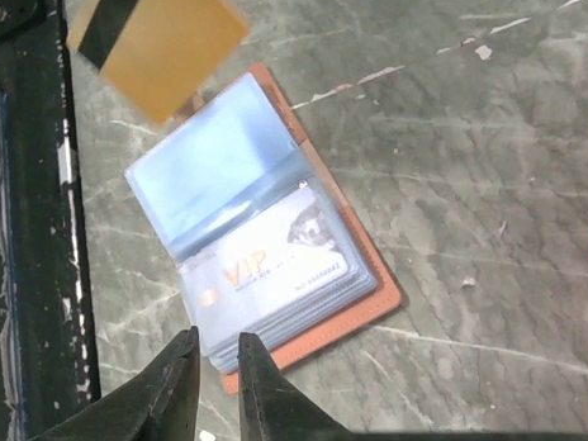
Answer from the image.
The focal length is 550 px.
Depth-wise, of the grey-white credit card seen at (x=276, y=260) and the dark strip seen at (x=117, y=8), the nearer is the dark strip.
